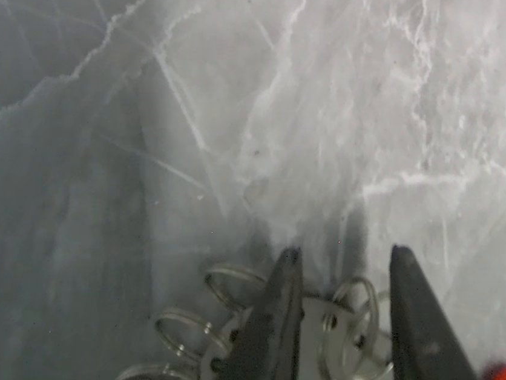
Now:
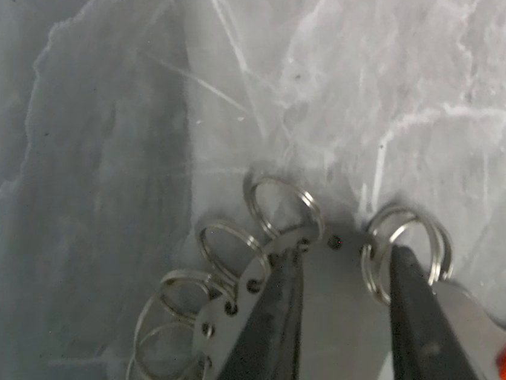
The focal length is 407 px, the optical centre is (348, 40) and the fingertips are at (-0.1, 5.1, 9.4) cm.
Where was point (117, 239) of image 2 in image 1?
[74, 328]
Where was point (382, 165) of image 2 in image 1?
[344, 236]
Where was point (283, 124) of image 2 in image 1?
[244, 200]
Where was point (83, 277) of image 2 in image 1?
[37, 371]
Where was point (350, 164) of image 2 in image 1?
[312, 237]
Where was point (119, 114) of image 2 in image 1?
[73, 198]
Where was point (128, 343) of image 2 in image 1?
out of view
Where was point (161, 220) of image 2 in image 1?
[120, 306]
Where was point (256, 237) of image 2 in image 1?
[215, 320]
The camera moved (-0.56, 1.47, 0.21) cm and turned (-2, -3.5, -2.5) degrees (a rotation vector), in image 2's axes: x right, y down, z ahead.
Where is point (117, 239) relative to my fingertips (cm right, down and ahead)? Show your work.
Match in image 1: (74, 328)
Lens distortion: small
Corrected for the turn = (74, 328) rotated by (2, 3.5, 2.5) degrees = (103, 286)
Parallax in y = 286 - 239 = 47 px
Pixels from centre = 286 - 40 = 246 px
Depth = (focal length * move down - pixels from centre * move ahead) / parallax = (407 * 1.47 - 246 * 0.21) / 47 = (598.29 - 51.66) / 47 = 546.63 / 47 = 11.6 cm
Right of the camera: about -6.6 cm
Down from the camera: about 5.3 cm
From the fingertips = (right, down, depth) - fingertips = (-6.6, 5.3, 11.6) - (-0.1, 5.1, 9.4) = (-6.5, 0.2, 2.2) cm
Is that point where the fingertips would close? no
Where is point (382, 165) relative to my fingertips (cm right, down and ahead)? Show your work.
Match in image 1: (344, 236)
Lens distortion: small
Corrected for the turn = (344, 236) rotated by (2, 3.5, 2.5) degrees = (361, 219)
Parallax in y = 219 - 165 = 54 px
Pixels from centre = 219 - 40 = 179 px
Depth = (focal length * move down - pixels from centre * move ahead) / parallax = (407 * 1.47 - 179 * 0.21) / 54 = (598.29 - 37.59) / 54 = 560.7 / 54 = 10.4 cm
Right of the camera: about 0.9 cm
Down from the camera: about 3.0 cm
From the fingertips = (right, down, depth) - fingertips = (0.9, 3.0, 10.4) - (-0.1, 5.1, 9.4) = (1.0, -2.1, 1.0) cm
Is that point where the fingertips would close? no
